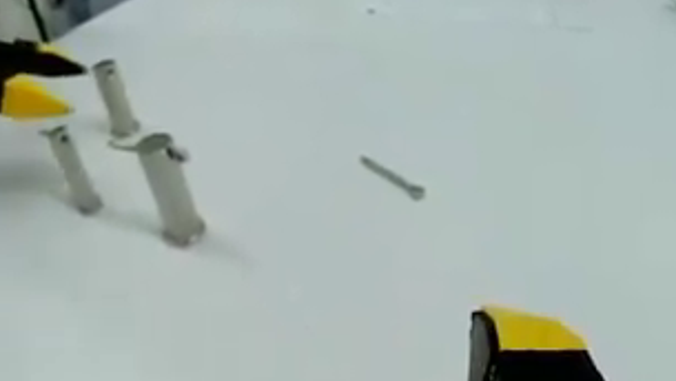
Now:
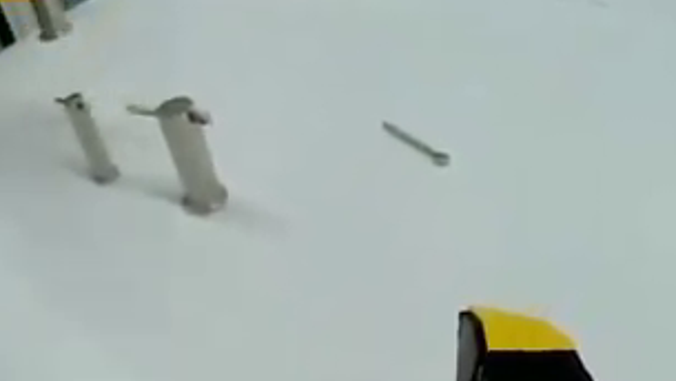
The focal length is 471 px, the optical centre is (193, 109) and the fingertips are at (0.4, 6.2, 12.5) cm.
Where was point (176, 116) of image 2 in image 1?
[155, 151]
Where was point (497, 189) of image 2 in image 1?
[474, 218]
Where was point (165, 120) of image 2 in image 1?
[145, 156]
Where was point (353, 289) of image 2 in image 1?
[329, 319]
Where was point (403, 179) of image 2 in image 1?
[381, 211]
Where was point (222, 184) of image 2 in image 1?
[201, 219]
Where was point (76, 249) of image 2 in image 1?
[59, 279]
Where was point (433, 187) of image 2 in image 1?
[410, 217]
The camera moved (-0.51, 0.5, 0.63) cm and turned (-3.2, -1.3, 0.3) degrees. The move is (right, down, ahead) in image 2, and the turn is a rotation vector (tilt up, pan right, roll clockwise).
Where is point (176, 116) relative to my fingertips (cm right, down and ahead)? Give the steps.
Match in image 1: (155, 151)
Lens distortion: small
With the camera's turn undone = (155, 151) rotated by (3.2, 1.3, -0.3) degrees = (166, 125)
Shift in x = 166 - 176 = -10 px
Pixels from centre = 166 - 193 = -27 px
Depth = (focal length · move right - pixels from centre · move ahead) / shift = (471 · (-0.51) - (-27) · 0.63) / (-10) = (-240.21 - (-17.01)) / (-10) = -223.2 / (-10) = 22.3 cm
Right of the camera = (x - centre x) · depth / focal length = (176 - 193) · 22.3 / 471 = -0.8 cm
Down from the camera = (y - centre y) · depth / focal length = (116 - 109) · 22.3 / 471 = 0.3 cm
Offset = (right, down, depth) - fingertips = (-0.8, 0.3, 22.3) - (0.4, 6.2, 12.5) = (-1.2, -5.9, 9.8) cm
Between the fingers? no
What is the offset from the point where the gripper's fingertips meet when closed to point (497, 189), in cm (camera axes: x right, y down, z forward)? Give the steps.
Match in image 1: (474, 218)
Lens distortion: too large to triangulate
Depth by eye ≈ 20.6 cm
Right of the camera ≈ 15.8 cm
Down from the camera ≈ 4.1 cm
Offset = (right, down, depth) - fingertips = (15.8, 4.1, 20.6) - (0.4, 6.2, 12.5) = (15.4, -2.1, 8.1) cm
Between the fingers? no
